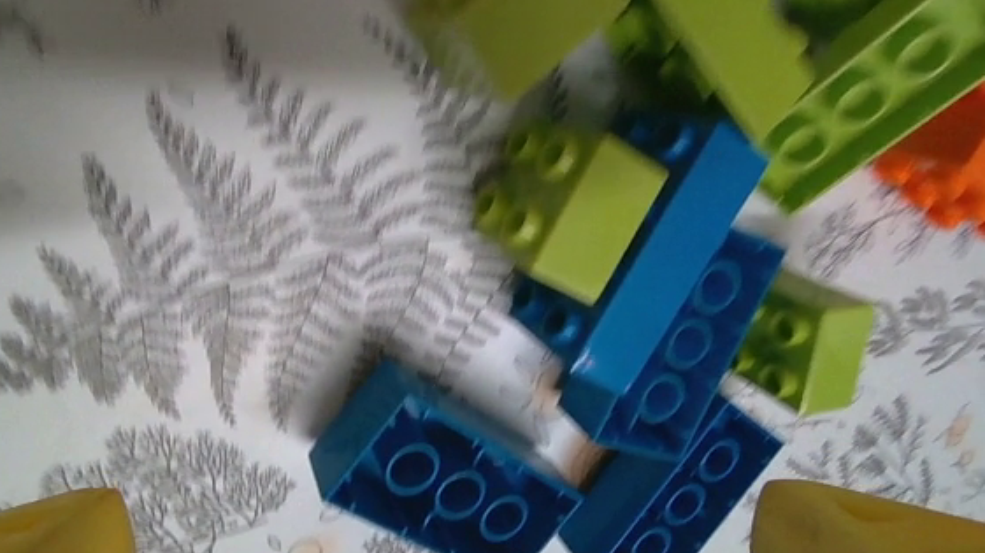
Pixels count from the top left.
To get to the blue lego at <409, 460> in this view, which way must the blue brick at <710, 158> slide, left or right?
left
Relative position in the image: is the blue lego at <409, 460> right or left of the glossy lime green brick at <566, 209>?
left
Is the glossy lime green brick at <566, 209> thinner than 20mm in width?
no
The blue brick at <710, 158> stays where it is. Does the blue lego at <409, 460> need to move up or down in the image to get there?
up
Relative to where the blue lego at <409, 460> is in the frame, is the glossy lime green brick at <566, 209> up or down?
up
